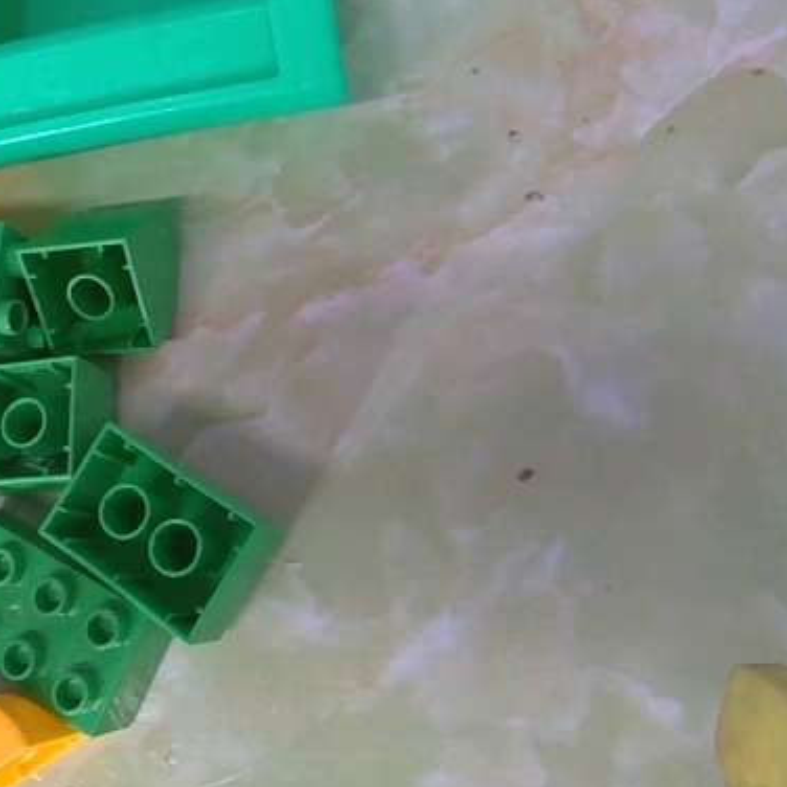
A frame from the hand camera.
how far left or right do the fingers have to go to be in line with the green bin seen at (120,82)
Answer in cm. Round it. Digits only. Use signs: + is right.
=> -5
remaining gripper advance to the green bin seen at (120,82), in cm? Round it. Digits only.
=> 15
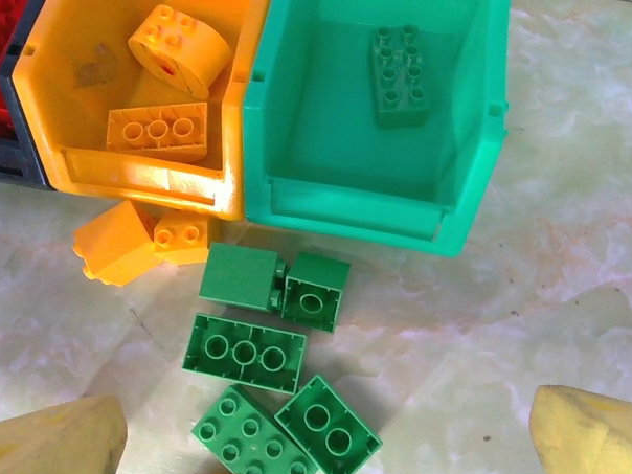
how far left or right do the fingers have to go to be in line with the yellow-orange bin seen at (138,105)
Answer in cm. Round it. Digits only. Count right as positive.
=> -13
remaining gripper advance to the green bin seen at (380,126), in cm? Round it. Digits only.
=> 21
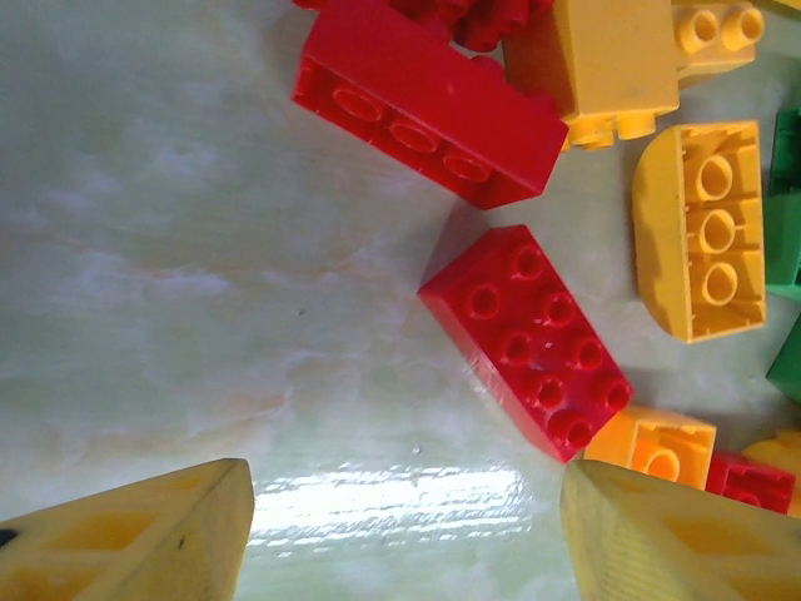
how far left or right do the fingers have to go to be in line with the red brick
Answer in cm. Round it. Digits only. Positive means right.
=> +3
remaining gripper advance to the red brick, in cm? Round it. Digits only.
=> 4
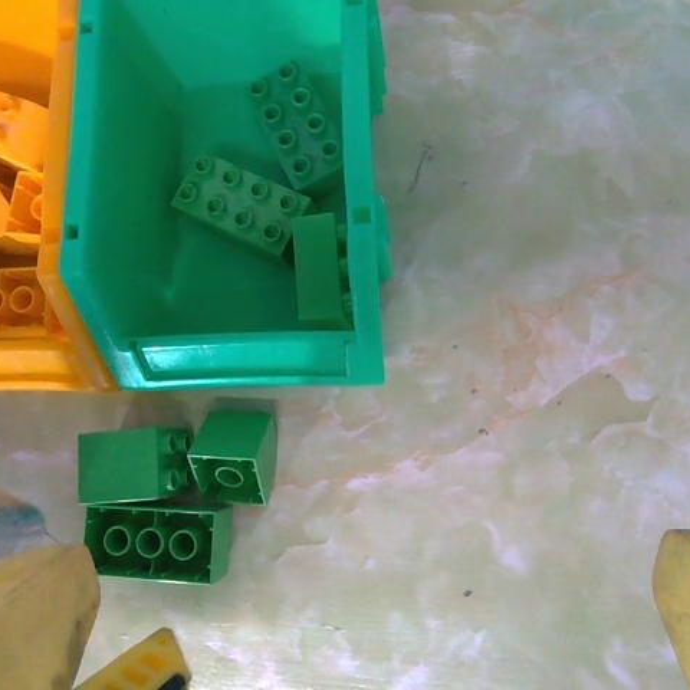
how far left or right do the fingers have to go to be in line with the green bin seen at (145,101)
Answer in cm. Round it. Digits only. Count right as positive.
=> -11
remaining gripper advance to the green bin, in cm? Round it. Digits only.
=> 22
